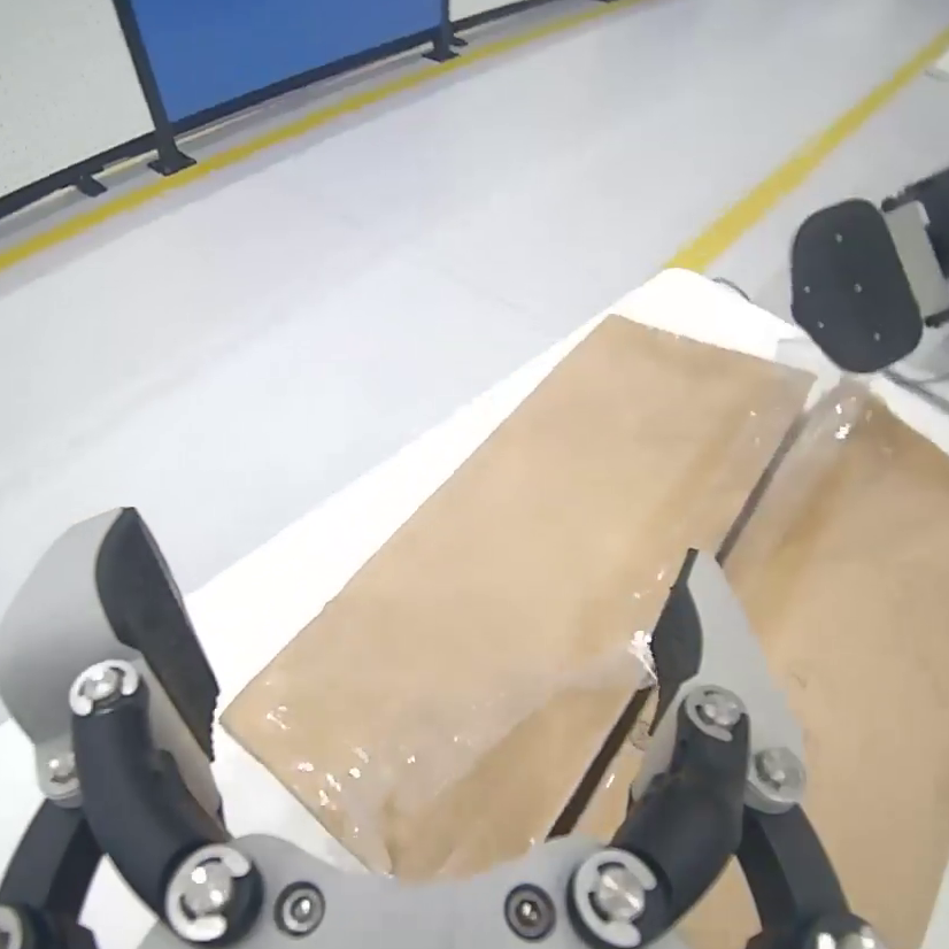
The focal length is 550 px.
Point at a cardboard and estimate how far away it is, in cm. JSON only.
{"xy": [441, 708], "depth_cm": 20.0}
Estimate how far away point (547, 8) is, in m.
2.905
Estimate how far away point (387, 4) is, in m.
2.194
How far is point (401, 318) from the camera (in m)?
1.488
